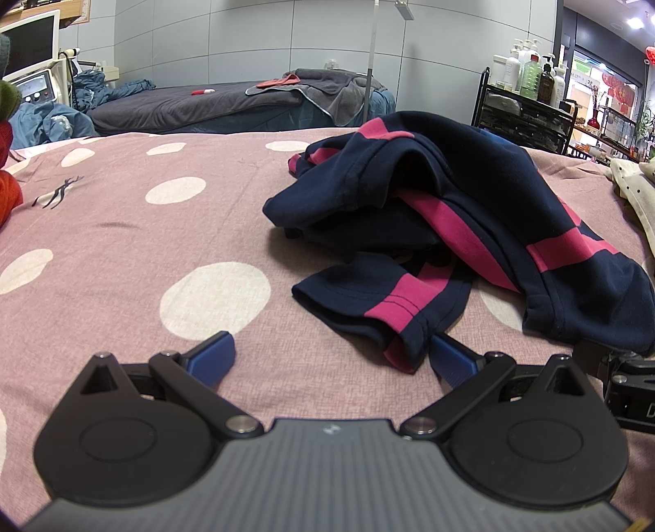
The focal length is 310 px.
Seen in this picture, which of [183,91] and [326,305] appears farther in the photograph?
[183,91]

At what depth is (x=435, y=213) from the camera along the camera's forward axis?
16.9cm

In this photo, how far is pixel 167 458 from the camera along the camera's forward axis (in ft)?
0.150

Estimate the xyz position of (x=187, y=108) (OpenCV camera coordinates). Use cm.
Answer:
(-49.6, -54.7, 86.5)

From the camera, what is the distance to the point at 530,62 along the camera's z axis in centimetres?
69.6

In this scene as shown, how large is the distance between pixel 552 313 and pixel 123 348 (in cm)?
22.9

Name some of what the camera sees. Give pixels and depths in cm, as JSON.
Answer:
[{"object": "pink polka-dot bedsheet", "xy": [163, 229], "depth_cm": 22.2}, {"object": "grey massage bed", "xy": [229, 102], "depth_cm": 81.3}]

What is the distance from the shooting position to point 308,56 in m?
1.233

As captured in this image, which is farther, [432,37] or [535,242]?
[432,37]

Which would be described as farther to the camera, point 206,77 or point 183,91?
point 206,77

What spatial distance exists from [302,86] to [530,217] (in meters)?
0.789

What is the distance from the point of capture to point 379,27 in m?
1.052

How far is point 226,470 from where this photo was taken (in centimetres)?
4.6

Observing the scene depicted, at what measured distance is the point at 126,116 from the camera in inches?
36.93

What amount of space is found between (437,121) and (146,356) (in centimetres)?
21.0

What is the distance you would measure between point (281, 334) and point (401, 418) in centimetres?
7.0

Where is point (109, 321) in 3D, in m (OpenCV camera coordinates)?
(-0.128, 0.032, 0.140)

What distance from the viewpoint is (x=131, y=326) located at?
5.48 inches
